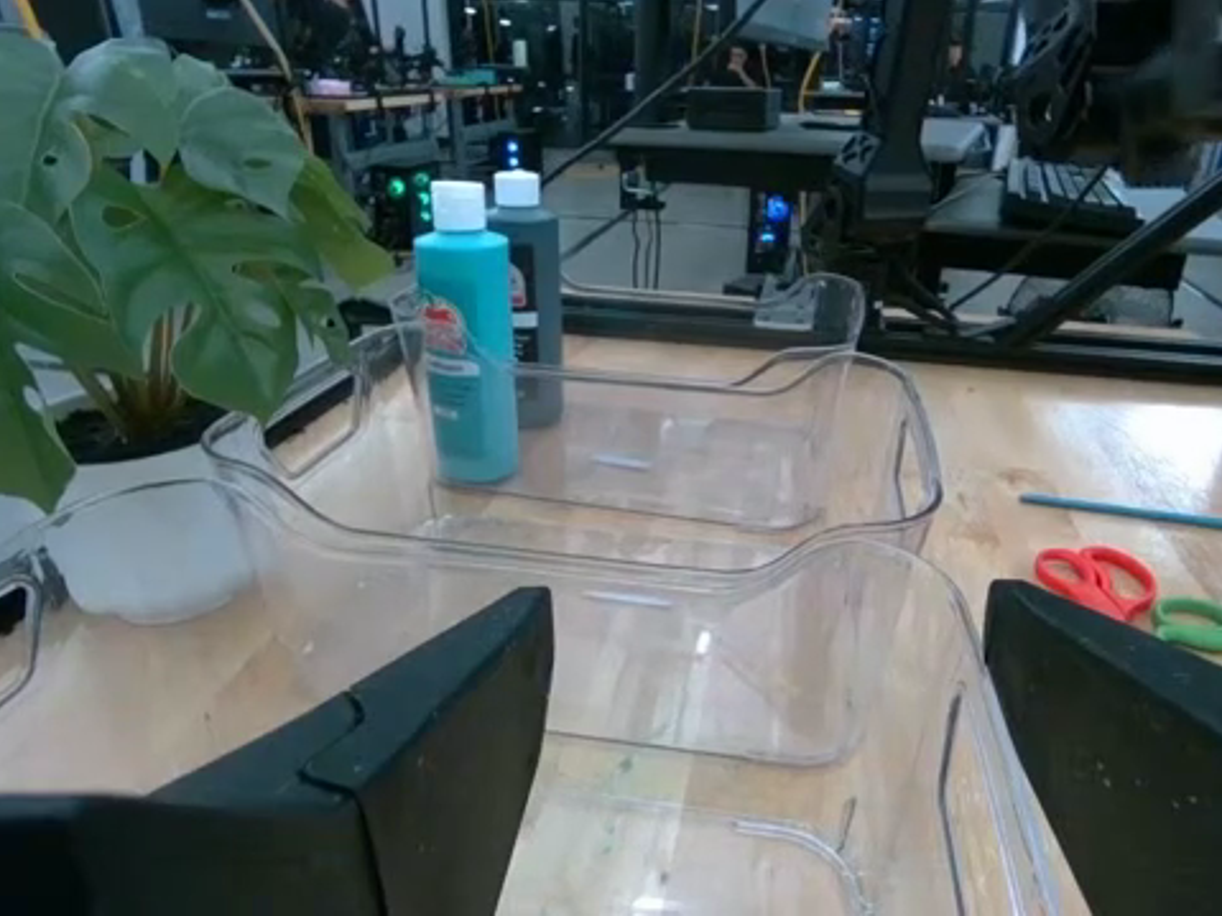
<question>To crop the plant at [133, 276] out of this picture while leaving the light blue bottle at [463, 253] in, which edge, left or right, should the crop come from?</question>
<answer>left</answer>
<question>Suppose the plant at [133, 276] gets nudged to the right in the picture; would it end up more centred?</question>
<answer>yes</answer>
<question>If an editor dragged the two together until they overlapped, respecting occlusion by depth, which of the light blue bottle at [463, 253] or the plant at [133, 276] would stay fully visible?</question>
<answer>the plant</answer>
